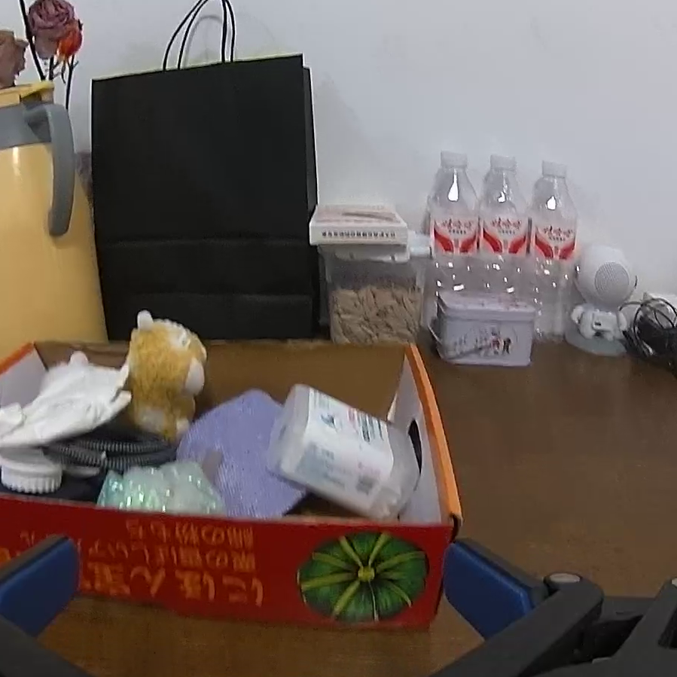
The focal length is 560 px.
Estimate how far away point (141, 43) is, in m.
0.601
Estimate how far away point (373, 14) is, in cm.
54.3
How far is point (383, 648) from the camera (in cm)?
24.7
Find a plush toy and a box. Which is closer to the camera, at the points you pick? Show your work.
Plush toy: at (168, 357), depth: about 37.2 cm
Box: at (188, 564), depth: about 25.0 cm
Comparison: 25.0 < 37.2
Closer: box
